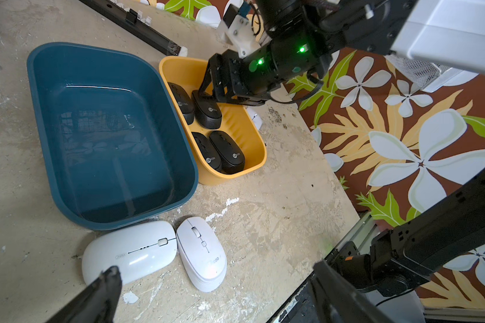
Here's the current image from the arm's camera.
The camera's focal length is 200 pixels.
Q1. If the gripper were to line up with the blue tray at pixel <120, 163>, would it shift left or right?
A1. left

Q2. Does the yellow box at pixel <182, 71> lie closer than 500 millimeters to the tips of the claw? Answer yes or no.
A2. Yes.

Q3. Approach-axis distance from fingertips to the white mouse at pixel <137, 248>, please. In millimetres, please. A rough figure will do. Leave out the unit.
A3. 105

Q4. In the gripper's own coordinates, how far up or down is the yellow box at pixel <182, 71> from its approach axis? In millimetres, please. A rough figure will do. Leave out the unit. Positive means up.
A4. 66

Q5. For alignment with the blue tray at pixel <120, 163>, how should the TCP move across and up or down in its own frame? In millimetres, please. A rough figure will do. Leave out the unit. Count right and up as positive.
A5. -150, -44

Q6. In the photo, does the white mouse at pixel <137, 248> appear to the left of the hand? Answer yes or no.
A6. Yes.

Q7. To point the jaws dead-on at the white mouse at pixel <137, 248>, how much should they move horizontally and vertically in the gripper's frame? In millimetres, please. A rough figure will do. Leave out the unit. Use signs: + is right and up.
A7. -99, -101

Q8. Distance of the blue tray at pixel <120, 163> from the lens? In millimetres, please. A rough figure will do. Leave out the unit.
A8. 294

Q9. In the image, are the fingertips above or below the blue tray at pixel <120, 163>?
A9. Below.

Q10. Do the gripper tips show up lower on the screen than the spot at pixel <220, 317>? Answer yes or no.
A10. No.

